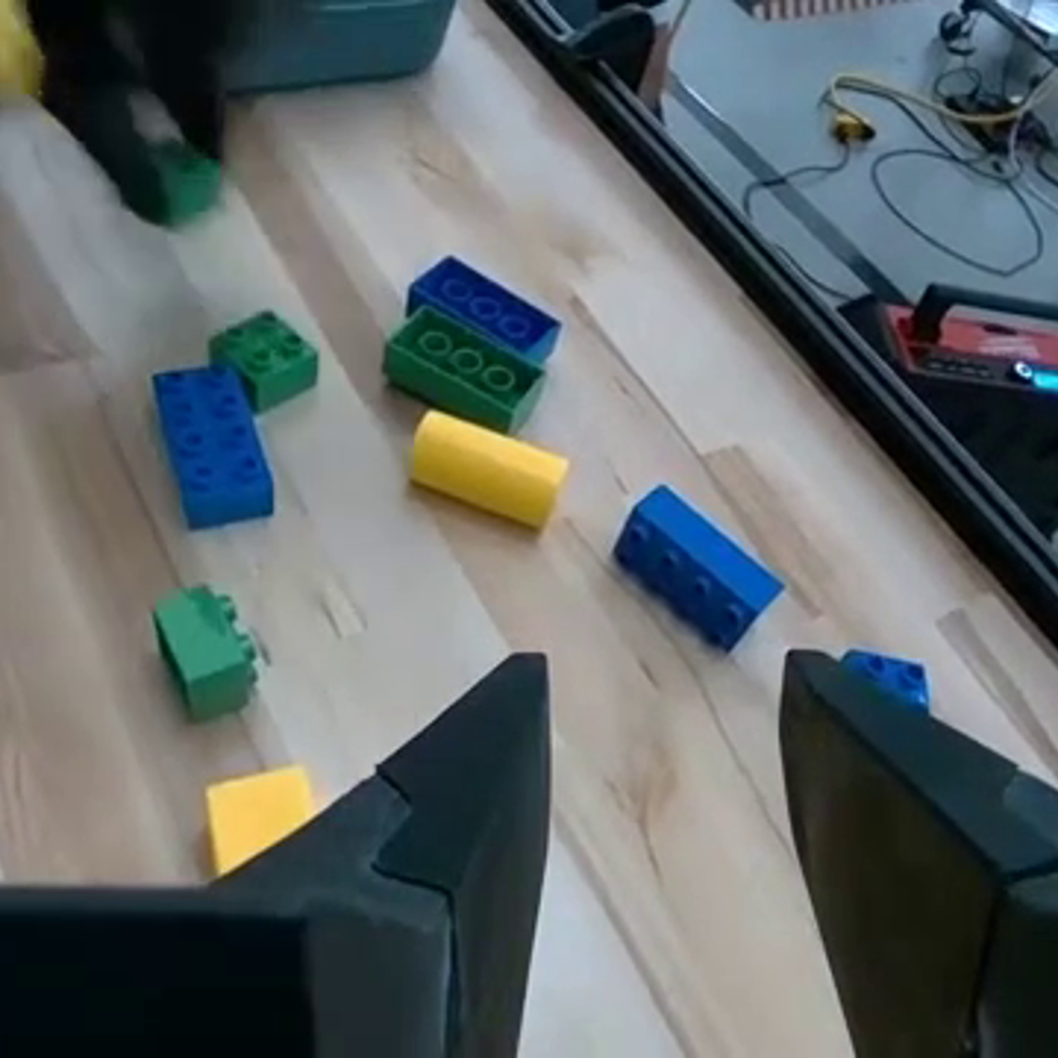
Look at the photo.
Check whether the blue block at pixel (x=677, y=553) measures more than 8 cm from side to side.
No
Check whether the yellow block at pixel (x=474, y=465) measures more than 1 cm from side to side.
Yes
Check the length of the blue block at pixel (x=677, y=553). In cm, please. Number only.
6.2
